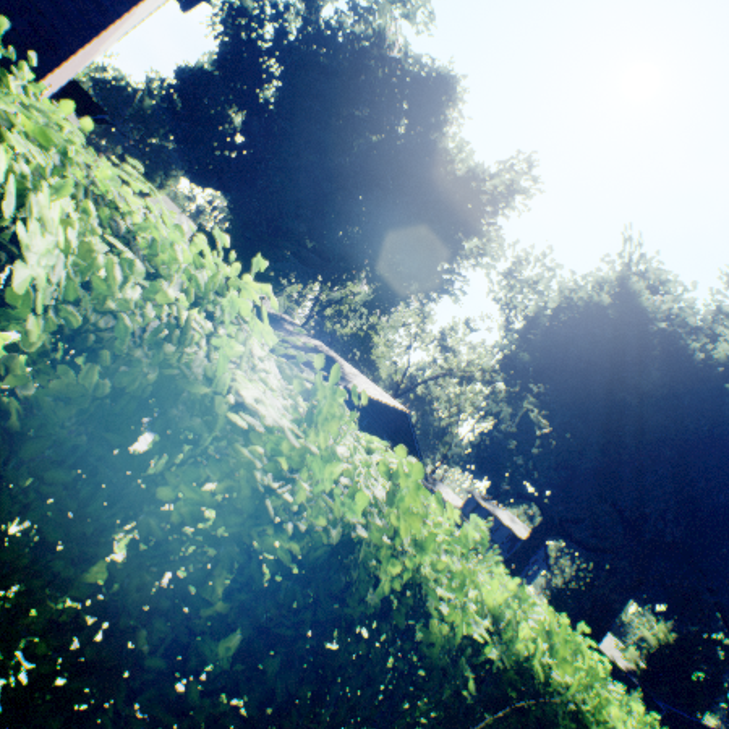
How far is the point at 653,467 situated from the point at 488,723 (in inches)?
1078

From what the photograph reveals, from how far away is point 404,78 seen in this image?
34460mm

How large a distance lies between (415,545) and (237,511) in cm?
70

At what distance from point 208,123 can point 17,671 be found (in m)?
40.5

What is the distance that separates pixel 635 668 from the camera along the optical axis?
60.6m

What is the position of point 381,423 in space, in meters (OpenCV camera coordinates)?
(1.09, 3.76, 35.67)

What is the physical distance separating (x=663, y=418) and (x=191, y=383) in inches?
1125

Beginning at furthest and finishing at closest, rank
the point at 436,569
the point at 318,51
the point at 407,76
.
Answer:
the point at 318,51
the point at 407,76
the point at 436,569

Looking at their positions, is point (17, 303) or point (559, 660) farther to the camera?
point (559, 660)

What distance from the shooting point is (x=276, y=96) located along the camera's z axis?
4005 cm

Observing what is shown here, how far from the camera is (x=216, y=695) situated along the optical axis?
3.37m

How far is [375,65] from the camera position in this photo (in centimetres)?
3354

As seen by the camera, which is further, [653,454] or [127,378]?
[653,454]

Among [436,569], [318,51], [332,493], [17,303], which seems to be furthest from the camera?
[318,51]

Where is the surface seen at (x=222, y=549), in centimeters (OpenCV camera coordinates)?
(-47, 59, 176)

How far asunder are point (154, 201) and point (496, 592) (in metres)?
62.9

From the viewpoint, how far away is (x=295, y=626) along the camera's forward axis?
6.26 feet

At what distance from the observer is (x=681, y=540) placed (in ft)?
82.3

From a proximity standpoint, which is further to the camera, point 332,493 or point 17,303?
point 332,493

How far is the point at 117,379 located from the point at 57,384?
0.13 m

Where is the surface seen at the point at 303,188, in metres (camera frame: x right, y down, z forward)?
(-4.62, -13.38, 37.71)

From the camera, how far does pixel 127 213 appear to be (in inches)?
1629

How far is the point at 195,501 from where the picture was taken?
1.45 metres
